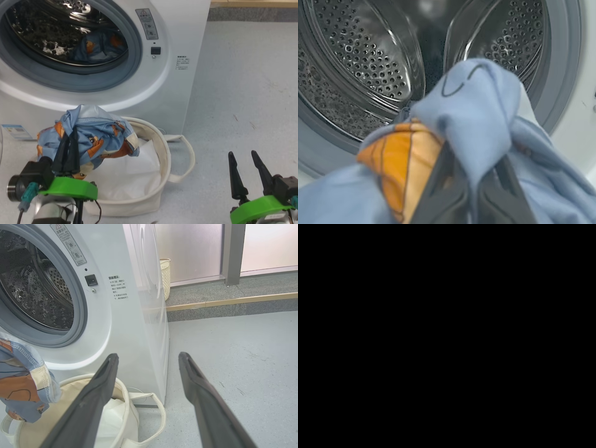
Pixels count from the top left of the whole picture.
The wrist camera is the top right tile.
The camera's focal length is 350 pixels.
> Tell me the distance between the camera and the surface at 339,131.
45.4 centimetres
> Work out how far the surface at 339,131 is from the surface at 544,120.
25.7 centimetres
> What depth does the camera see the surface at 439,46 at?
69.3 centimetres
